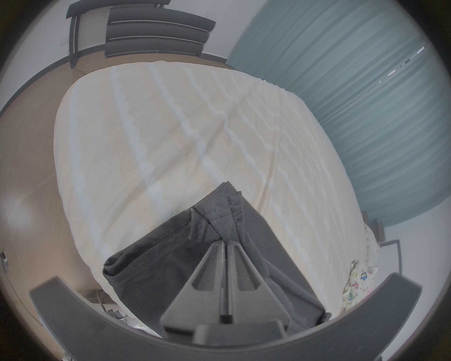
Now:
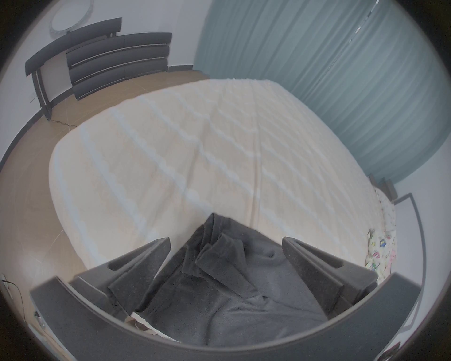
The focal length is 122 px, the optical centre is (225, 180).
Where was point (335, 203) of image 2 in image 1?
[331, 222]
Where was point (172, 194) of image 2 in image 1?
[188, 154]
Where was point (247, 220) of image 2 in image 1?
[256, 205]
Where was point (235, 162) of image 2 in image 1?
[254, 148]
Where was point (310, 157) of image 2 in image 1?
[318, 172]
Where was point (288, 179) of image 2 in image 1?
[297, 182]
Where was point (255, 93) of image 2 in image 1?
[281, 99]
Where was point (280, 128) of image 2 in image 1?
[297, 136]
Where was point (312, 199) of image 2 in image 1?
[313, 210]
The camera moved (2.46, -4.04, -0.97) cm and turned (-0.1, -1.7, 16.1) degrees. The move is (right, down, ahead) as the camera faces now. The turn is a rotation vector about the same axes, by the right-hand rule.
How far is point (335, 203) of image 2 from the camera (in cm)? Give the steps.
Match in image 1: (331, 222)
Lens distortion: too large to triangulate
Estimated depth ≈ 30.5 cm
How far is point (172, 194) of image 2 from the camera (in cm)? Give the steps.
Match in image 1: (188, 154)
Lens distortion: small
Without the rotation = (188, 154) rotated by (0.1, 1.7, -16.1) degrees = (186, 165)
Parallax in y = 165 - 194 = -29 px
Pixels from centre = 165 - 180 = -15 px
Depth = (focal length · move down - pixels from centre · move ahead) / parallax = (122 · (-4.04) - (-15) · (-0.97)) / (-29) = (-492.88 - 14.55) / (-29) = -507.43 / (-29) = 17.5 cm
